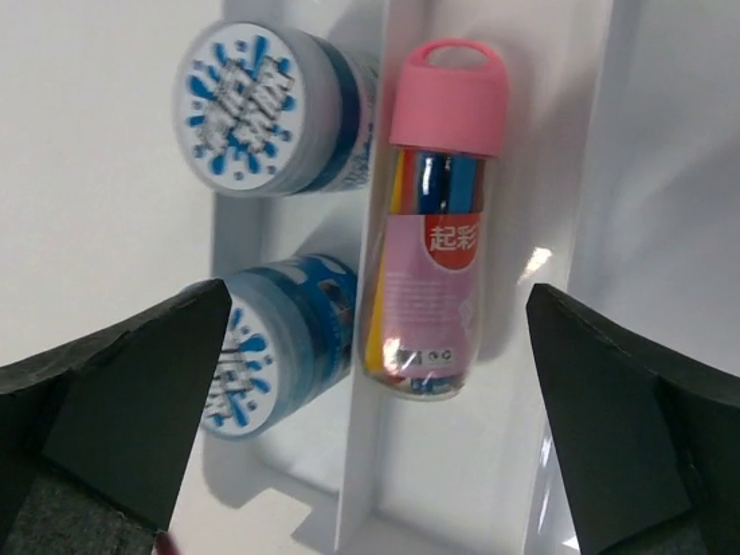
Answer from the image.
The white tray at (654, 36) is located 5.4 in from the end effector's fingertips.
